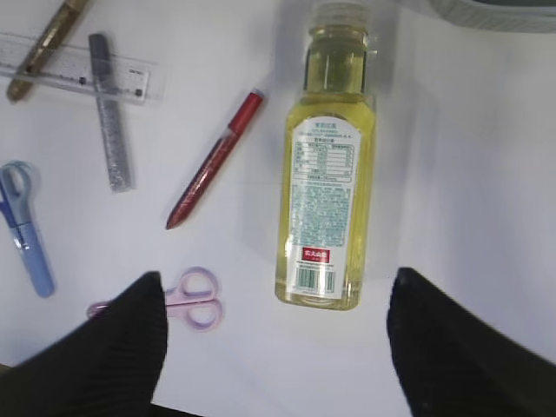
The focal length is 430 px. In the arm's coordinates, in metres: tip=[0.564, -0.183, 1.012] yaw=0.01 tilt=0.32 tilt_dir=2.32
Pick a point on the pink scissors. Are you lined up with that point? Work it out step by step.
Pink scissors: at (184, 303)
Spot straight below the gripper: (324, 187)
Offset right in the picture: about -0.121 m
Offset up in the picture: about -0.115 m
Picture right, in the arm's axes = (cos(yaw), sin(yaw)) = (cos(0.01), sin(0.01)) = (1.000, 0.010)
Picture up, in the arm's axes = (-sin(yaw), cos(yaw)) = (-0.010, 1.000)
Move = offset right * picture right + offset up * picture up = -0.121 * (1.000, 0.010) + (-0.115) * (-0.010, 1.000) = (-0.120, -0.116) m
Target = tip + move = (0.564, -0.183) + (-0.120, -0.116) = (0.444, -0.299) m
Distance to move = sqrt((-0.120)^2 + (-0.116)^2) = 0.167 m
Lined up (within 0.02 m)? 0.167 >= 0.02, so no
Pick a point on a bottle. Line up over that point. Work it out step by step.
Bottle: at (328, 156)
Spot straight below the gripper: (324, 187)
Offset right in the picture: about 0.002 m
Offset up in the picture: about 0.020 m
Picture right, in the arm's axes = (cos(yaw), sin(yaw)) = (cos(0.01), sin(0.01)) = (1.000, 0.010)
Picture up, in the arm's axes = (-sin(yaw), cos(yaw)) = (-0.010, 1.000)
Move = offset right * picture right + offset up * picture up = 0.002 * (1.000, 0.010) + 0.020 * (-0.010, 1.000) = (0.002, 0.020) m
Target = tip + move = (0.564, -0.183) + (0.002, 0.020) = (0.566, -0.163) m
Distance to move = sqrt(0.002^2 + 0.020^2) = 0.02010 m
Already lined up (within 0.02 m)? 0.02010 >= 0.02, so no
